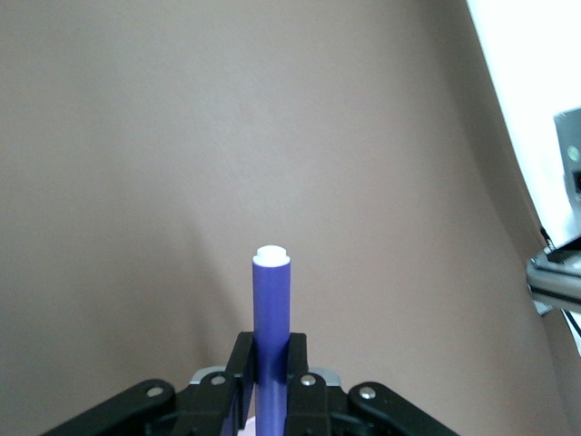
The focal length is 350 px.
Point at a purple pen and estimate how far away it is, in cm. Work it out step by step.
Location: (270, 318)
Endpoints: (254, 340), (288, 340)
Apparent size = 288 - 254 = 34 px
Real size ~ 1.4 cm
Distance = focal length * real size / apparent size = 350 * 1.4 / 34 = 14.4 cm
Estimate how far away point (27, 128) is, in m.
0.32
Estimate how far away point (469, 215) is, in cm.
41.5
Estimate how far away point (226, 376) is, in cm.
12.0
